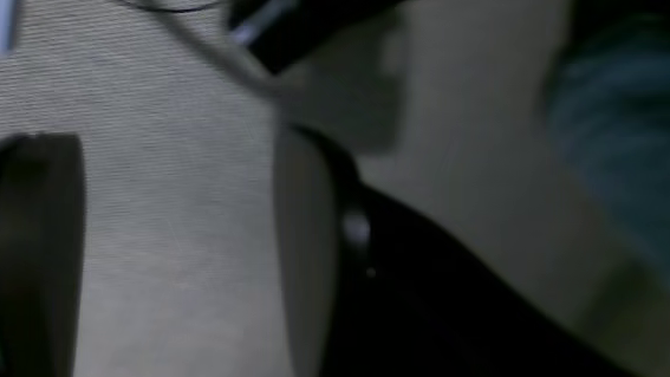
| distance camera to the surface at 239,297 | 38.5 centimeters |
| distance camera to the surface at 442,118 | 34.5 centimeters |
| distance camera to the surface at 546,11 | 32.0 centimeters |
